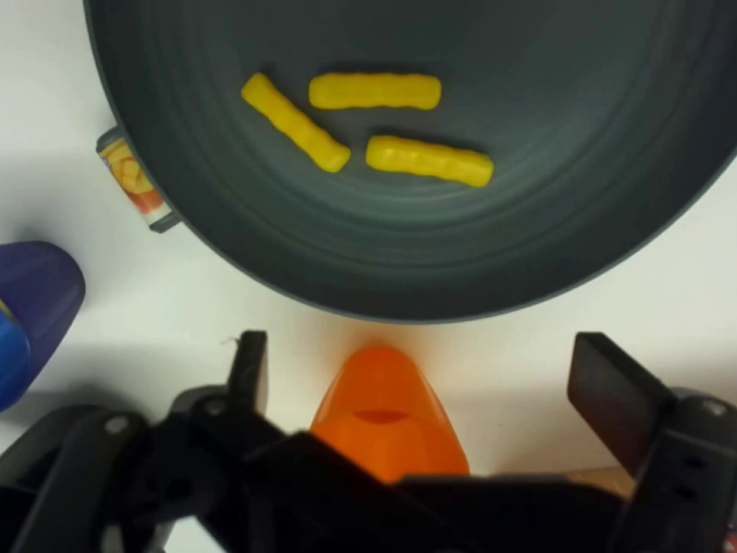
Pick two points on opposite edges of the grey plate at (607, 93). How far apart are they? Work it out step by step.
Physical span ≈ 22.6 cm
Edge pixels: (140, 160), (728, 160)
Apparent span = 728 - 140 = 588 px
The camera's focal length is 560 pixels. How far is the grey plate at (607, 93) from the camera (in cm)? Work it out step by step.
Depth = focal length · physical span / apparent span = 560 · 22.6 / 588 = 21.5 cm
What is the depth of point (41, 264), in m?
0.291
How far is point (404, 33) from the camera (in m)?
0.247
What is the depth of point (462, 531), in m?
0.082
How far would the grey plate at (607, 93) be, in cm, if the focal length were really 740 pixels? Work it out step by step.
Depth = focal length · physical span / apparent span = 740 · 22.6 / 588 = 28.4 cm
